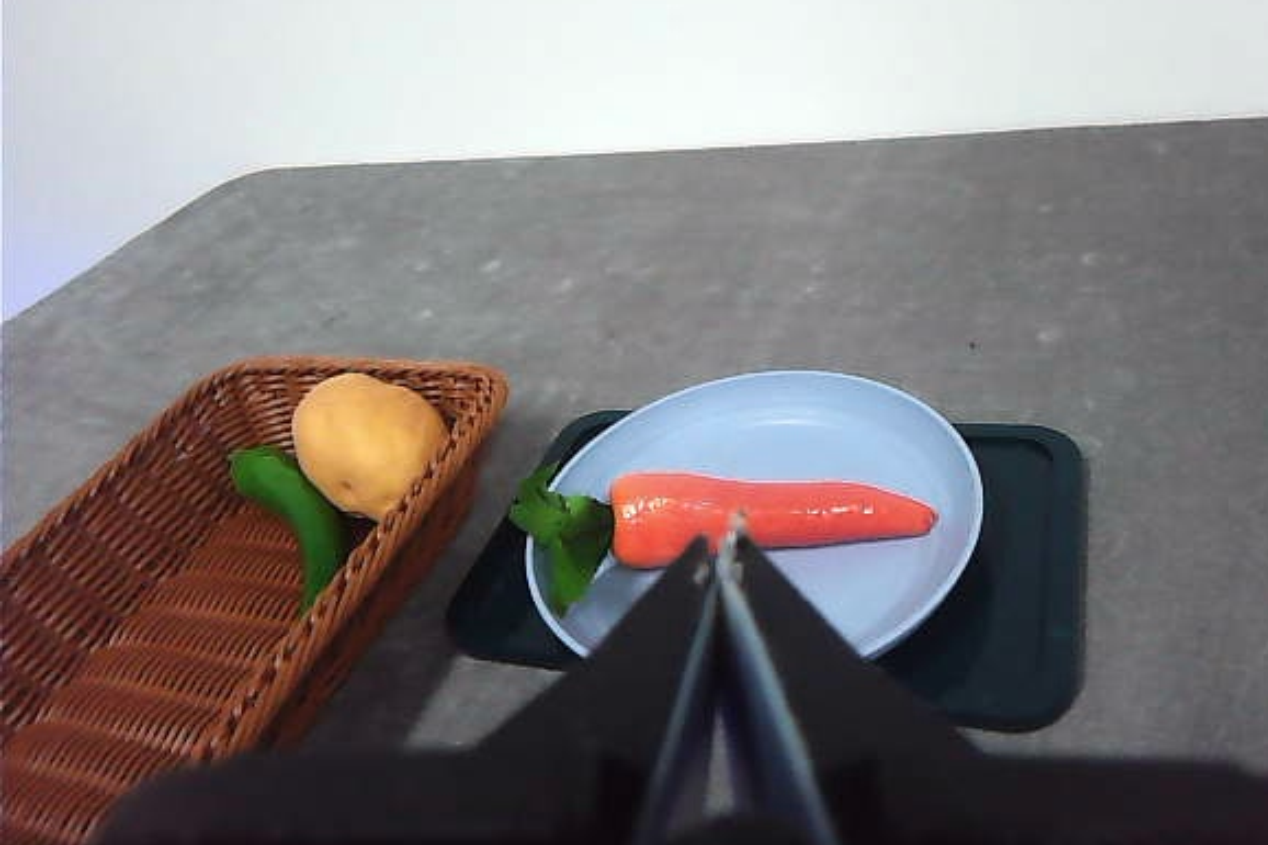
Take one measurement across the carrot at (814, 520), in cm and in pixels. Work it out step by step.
Physical span ~ 13.3 cm
Edge pixels: (615, 520), (935, 520)
Span in the image = 935 - 615 = 320 px
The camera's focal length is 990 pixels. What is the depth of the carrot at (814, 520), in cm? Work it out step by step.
Distance from the camera = focal length * physical span / span in the image = 990 * 13.3 / 320 = 41.1 cm
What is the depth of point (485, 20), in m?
0.807
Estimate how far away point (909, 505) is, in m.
0.413
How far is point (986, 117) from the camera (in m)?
0.734
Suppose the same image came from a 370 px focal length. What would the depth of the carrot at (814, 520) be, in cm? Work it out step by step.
Distance from the camera = focal length * physical span / span in the image = 370 * 13.3 / 320 = 15.4 cm
